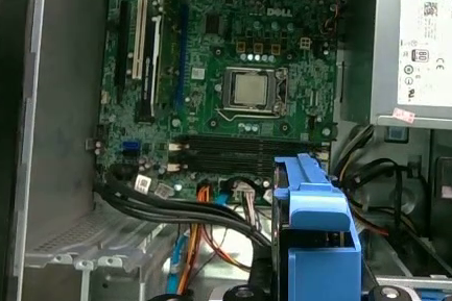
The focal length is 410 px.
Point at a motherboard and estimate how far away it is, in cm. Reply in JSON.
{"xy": [219, 76], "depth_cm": 42.8}
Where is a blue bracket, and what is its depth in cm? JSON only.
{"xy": [324, 294], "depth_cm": 11.1}
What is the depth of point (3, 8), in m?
0.273
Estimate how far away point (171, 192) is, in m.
0.417
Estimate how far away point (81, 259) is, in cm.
28.6
